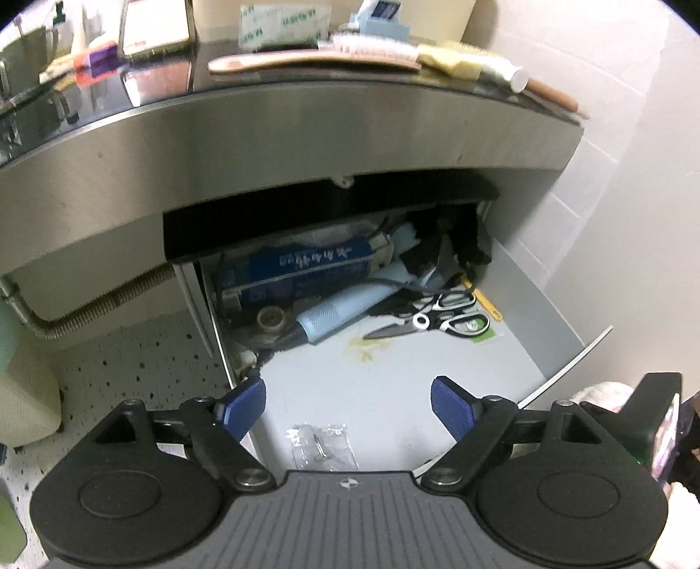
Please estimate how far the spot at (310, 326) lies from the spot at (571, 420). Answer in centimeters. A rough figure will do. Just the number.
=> 32
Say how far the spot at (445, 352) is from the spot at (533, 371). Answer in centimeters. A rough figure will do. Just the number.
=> 15
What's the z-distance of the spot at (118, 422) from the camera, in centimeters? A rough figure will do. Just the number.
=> 8
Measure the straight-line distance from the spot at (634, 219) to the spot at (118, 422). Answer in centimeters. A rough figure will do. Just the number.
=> 47
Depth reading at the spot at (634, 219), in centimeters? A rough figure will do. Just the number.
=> 28
